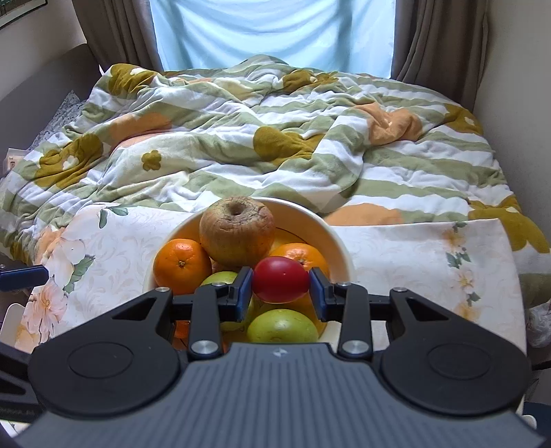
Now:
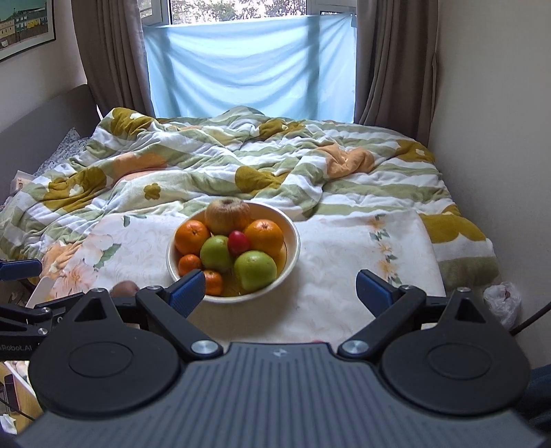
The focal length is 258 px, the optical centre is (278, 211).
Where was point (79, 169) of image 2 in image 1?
[74, 137]
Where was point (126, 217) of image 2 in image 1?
[103, 213]
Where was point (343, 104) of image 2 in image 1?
[379, 57]
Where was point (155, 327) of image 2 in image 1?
on the gripper
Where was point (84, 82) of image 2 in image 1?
[83, 41]
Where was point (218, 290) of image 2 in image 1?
hidden
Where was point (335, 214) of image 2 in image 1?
[381, 198]
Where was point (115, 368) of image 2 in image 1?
on the gripper
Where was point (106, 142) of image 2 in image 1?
[104, 103]
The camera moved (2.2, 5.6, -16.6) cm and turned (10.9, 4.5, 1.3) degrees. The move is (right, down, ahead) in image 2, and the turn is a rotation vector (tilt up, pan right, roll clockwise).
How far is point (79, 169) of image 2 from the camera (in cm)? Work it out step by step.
In image 1: (74, 137)
Lens distortion: too large to triangulate
Estimated depth ≈ 88.0 cm
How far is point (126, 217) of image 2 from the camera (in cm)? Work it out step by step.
In image 1: (103, 213)
Lens distortion: too large to triangulate
Estimated depth ≈ 46.3 cm
